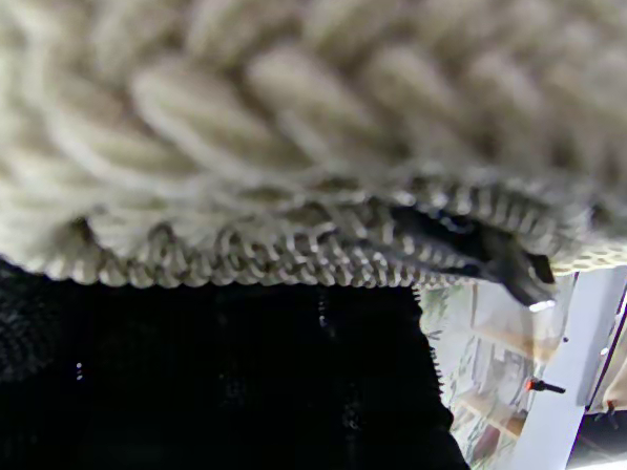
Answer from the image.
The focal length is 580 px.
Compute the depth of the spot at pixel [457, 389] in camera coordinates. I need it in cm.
114 cm.
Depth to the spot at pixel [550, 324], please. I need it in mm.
1416 mm.
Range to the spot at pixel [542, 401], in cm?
157 cm.
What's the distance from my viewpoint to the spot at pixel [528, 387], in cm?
145 cm.
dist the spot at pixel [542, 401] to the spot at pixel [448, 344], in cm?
68 cm.
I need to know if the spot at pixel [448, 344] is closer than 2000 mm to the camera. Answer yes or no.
Yes.
